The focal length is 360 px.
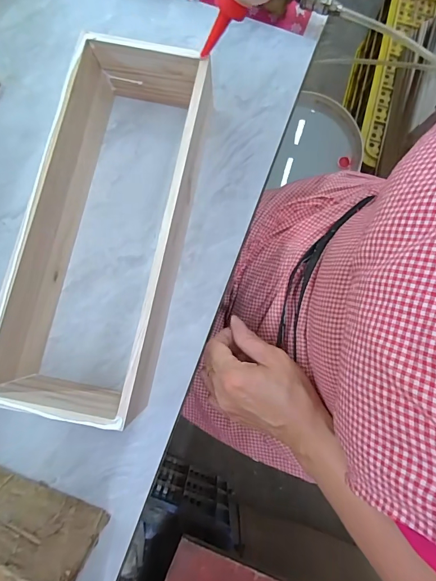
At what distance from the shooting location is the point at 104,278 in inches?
15.34

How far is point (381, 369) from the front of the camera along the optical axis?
0.188 meters

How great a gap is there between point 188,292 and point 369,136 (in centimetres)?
67.5

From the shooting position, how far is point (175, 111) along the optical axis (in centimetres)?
40.6

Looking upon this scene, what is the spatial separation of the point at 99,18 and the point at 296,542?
102.9 centimetres

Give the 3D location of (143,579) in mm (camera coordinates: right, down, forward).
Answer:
(-189, 735, 1002)

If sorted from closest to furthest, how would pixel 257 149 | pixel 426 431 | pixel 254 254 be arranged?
pixel 426 431 → pixel 257 149 → pixel 254 254

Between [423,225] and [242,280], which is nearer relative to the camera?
[423,225]

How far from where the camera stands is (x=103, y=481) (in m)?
0.377

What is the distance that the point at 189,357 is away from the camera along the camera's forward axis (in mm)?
379

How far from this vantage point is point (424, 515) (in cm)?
16.7

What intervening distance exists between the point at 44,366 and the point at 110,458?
115 millimetres

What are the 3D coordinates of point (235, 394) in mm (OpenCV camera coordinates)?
(15, 90, 324)

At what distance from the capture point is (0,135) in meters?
0.406

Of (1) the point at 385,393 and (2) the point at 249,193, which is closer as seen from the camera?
(1) the point at 385,393

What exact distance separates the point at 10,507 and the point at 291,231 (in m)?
0.376

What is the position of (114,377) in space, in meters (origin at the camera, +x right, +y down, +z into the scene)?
(-0.106, 0.088, 0.384)

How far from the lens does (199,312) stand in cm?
38.5

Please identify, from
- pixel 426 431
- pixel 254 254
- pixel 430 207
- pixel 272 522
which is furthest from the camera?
pixel 272 522

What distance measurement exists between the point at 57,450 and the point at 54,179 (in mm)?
270

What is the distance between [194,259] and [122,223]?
9.1cm

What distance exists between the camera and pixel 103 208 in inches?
15.72

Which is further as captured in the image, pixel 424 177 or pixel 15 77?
pixel 15 77
